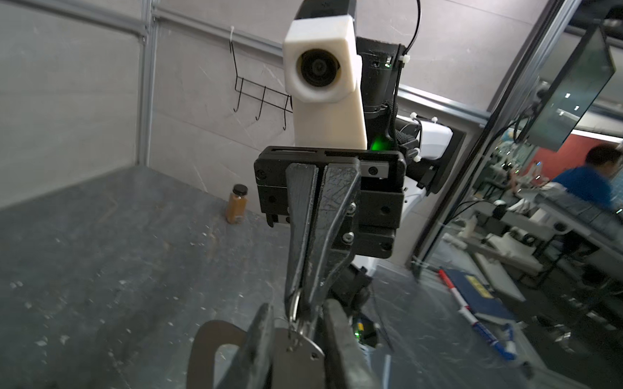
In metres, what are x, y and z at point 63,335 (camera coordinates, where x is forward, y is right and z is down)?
(0.357, -0.374, 0.198)

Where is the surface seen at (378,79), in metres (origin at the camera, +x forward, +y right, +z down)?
(0.201, 0.055, -0.091)

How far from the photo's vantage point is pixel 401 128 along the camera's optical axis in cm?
30.0

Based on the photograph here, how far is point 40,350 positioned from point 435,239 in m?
0.878

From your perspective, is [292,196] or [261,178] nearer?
[292,196]

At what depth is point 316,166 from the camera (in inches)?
5.98

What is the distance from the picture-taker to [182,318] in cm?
44.1

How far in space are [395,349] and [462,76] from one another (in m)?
0.634

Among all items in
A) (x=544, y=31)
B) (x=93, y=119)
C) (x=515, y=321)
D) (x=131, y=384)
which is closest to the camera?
(x=131, y=384)

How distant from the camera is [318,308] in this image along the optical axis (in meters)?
0.112

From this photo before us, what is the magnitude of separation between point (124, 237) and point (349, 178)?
0.618 metres

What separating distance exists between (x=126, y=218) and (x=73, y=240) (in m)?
0.111

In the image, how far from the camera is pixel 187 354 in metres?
0.398

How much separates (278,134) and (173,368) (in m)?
0.590

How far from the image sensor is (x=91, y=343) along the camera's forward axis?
0.363 m

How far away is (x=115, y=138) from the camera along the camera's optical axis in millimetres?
734

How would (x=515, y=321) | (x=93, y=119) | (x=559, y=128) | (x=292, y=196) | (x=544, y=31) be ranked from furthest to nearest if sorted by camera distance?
1. (x=515, y=321)
2. (x=93, y=119)
3. (x=559, y=128)
4. (x=544, y=31)
5. (x=292, y=196)

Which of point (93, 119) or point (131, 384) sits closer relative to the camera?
point (131, 384)

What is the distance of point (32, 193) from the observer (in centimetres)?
55.6

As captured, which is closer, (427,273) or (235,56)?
(235,56)

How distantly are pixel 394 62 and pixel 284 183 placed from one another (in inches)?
5.87

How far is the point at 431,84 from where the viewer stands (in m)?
0.649

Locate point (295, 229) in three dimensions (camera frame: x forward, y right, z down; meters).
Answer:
(0.121, -0.009, 0.016)
